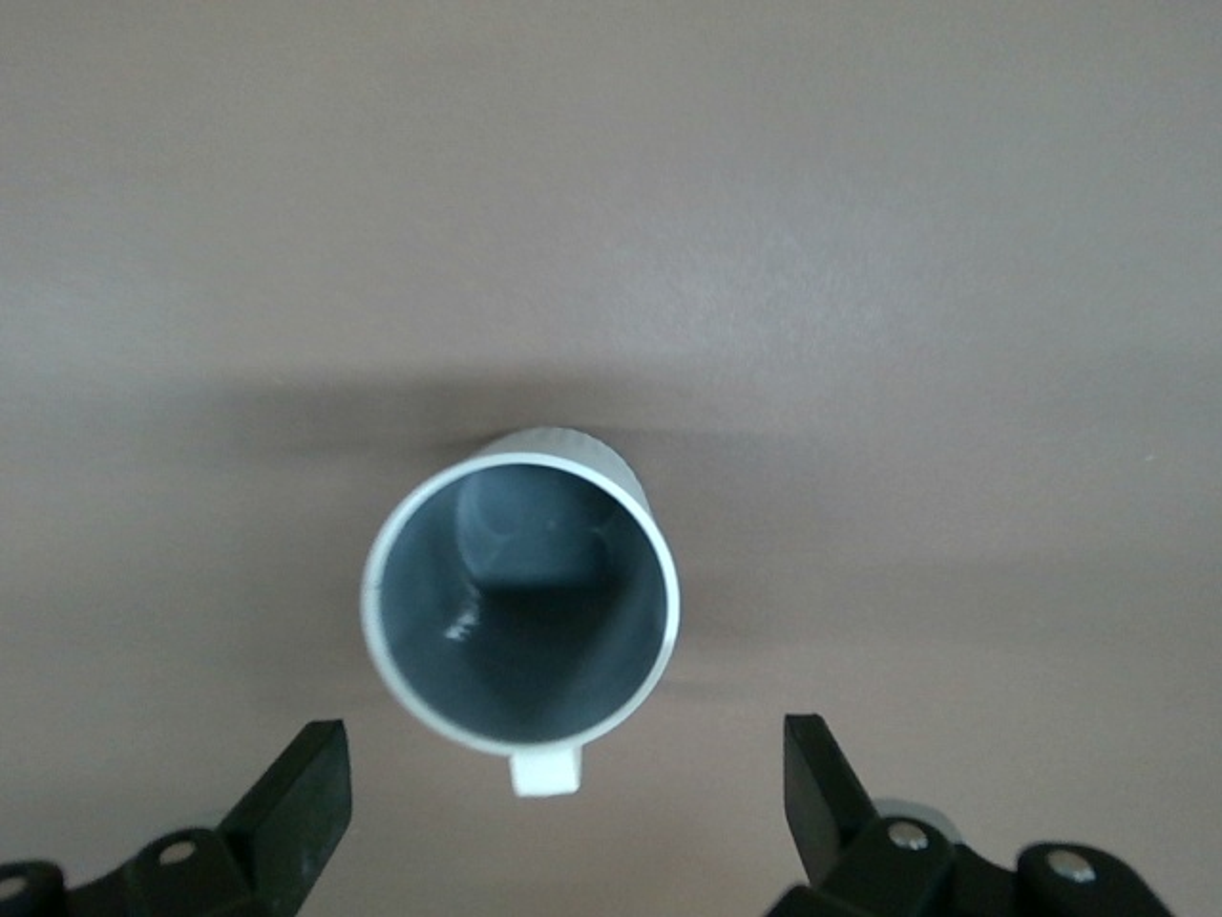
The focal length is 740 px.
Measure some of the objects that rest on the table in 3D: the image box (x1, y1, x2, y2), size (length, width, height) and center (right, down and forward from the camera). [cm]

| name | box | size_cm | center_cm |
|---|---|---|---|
| white mug | [363, 428, 680, 797] | [9.6, 8.0, 9.0] | [-1.8, 4.0, 23.3] |

